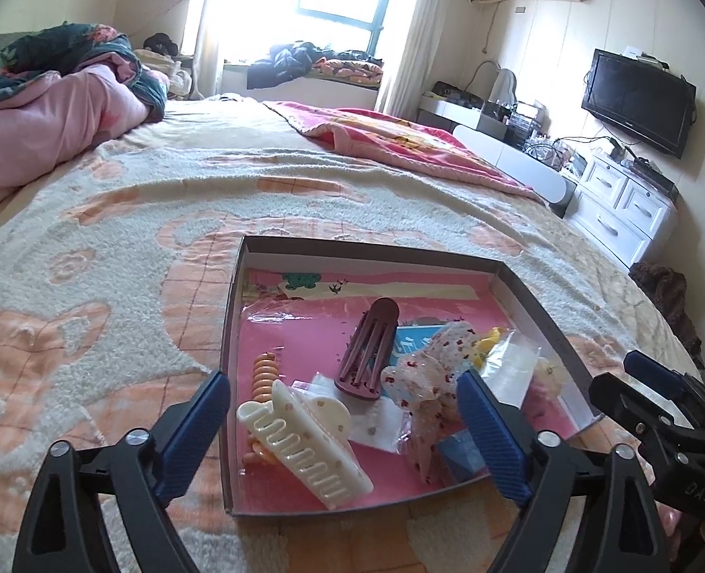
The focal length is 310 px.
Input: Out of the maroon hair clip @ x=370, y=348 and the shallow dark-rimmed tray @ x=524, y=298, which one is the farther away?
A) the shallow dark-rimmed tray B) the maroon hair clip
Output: A)
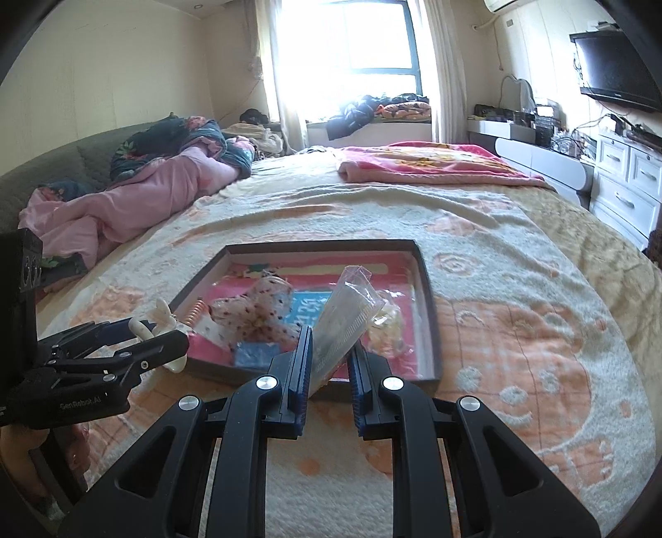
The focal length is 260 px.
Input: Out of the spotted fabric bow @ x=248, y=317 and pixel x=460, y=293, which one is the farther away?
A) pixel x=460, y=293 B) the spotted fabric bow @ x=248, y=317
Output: A)
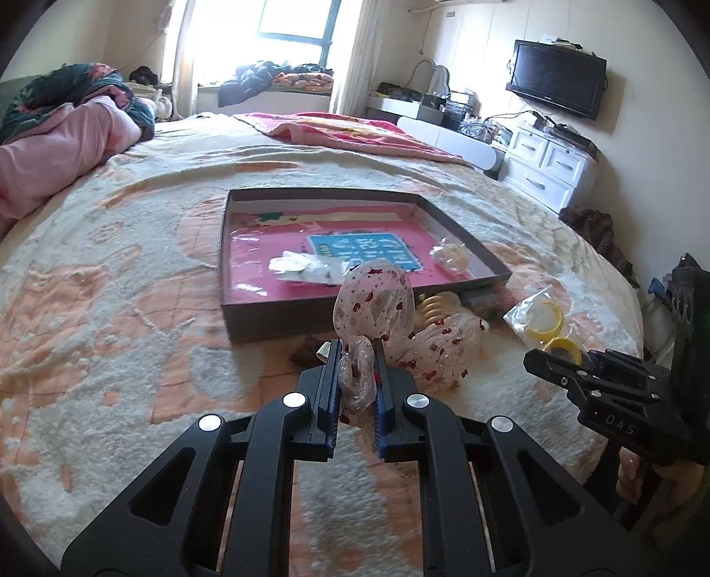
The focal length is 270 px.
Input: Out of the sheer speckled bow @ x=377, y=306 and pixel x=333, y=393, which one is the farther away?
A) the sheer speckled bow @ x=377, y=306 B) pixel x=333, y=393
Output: A)
